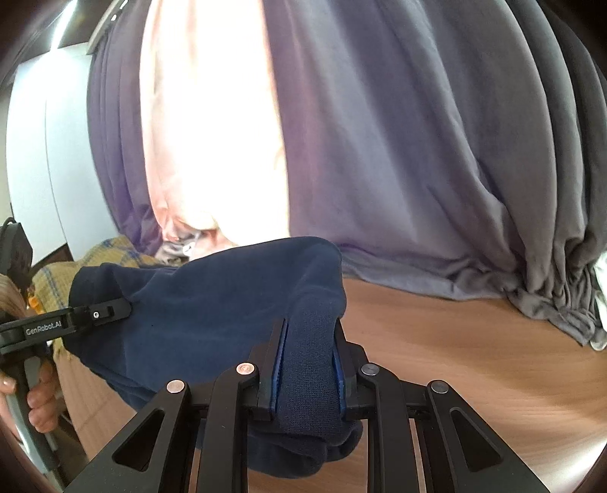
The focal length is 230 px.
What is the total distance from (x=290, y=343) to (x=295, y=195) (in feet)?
1.422

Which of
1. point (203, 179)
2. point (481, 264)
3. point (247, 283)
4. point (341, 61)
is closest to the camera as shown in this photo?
point (247, 283)

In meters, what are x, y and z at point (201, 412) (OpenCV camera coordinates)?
(-0.036, 0.052, 0.060)

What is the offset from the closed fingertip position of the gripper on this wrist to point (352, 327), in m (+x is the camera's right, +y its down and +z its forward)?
(0.075, 0.081, 0.258)

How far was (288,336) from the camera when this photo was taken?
0.336ft

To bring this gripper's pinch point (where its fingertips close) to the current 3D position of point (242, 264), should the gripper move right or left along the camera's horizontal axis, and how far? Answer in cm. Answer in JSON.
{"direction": "left", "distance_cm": 5.1}

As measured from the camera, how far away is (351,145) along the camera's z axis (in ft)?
1.071

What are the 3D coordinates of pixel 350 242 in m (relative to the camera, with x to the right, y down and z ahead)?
(0.083, -0.033, 0.456)

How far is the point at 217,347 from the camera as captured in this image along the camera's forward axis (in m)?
0.150

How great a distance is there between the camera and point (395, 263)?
0.476m

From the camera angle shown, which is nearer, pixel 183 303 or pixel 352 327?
pixel 183 303

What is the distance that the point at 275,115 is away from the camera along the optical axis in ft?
1.376

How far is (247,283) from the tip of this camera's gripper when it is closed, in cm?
6.3

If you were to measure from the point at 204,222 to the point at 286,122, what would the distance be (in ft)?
1.070

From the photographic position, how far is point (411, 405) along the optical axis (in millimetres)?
61

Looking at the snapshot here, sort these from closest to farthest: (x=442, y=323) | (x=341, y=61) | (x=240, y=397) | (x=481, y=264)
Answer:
(x=240, y=397) → (x=341, y=61) → (x=442, y=323) → (x=481, y=264)

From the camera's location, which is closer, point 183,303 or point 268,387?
point 268,387

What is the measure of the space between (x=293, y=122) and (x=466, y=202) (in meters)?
0.351

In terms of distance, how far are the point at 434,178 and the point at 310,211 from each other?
0.843 ft

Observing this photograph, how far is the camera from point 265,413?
6.3 centimetres

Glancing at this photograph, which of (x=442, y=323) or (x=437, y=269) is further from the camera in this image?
(x=437, y=269)

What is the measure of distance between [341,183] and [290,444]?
0.365m

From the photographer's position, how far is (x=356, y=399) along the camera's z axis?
6.6 centimetres

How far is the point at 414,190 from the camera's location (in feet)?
1.241

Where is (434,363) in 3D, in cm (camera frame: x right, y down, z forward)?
(18.7, 15.6, 28.7)

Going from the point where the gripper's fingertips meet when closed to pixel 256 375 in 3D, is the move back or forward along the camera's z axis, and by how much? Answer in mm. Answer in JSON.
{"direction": "back", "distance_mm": 56}

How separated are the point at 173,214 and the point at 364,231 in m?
0.463
